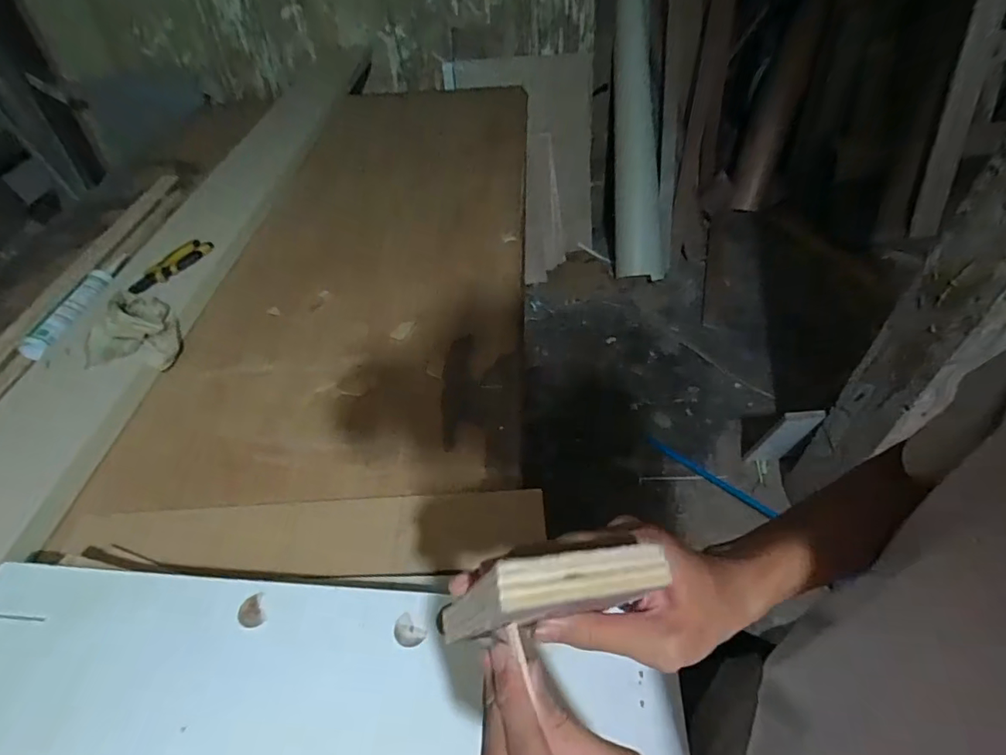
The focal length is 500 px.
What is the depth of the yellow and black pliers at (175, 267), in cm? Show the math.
Opposite edges: (129, 292), (210, 241)
True span across the line of sight ≈ 19.5 cm
Span in pixels = √((210 − 129)² + (292 − 241)²) = 96 px
Distance = focal length × true span ÷ span in pixels = 500 × 19.5 ÷ 96 = 101.6 cm
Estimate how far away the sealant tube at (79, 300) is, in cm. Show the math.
Opposite edges: (124, 252), (24, 357)
True span across the line of sight ≈ 28.3 cm
Span in pixels = √((124 − 24)² + (357 − 252)²) = 145 px
Distance = focal length × true span ÷ span in pixels = 500 × 28.3 ÷ 145 = 97.6 cm
